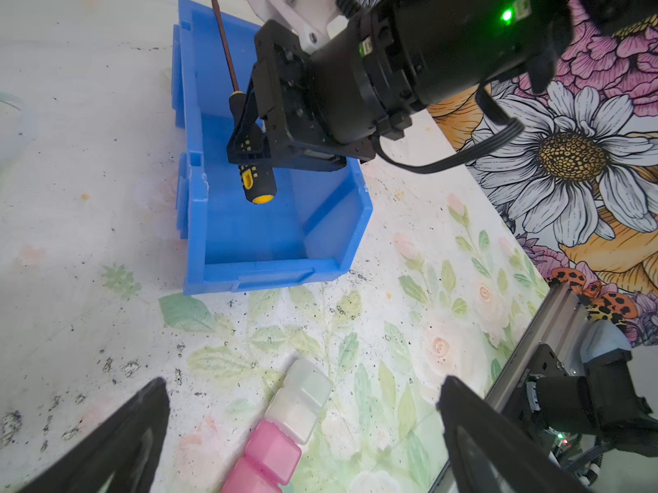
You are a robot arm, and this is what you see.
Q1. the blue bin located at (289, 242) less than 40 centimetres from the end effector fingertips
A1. yep

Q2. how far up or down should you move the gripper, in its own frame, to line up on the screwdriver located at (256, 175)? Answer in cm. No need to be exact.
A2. 3 centimetres up

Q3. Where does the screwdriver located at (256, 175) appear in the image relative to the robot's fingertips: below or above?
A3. above

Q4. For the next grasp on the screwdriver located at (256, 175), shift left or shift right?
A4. left

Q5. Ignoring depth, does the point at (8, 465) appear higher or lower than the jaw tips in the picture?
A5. lower

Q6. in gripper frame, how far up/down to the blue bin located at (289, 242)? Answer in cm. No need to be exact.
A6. 6 centimetres down

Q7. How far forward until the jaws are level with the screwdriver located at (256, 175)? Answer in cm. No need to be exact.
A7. 16 centimetres

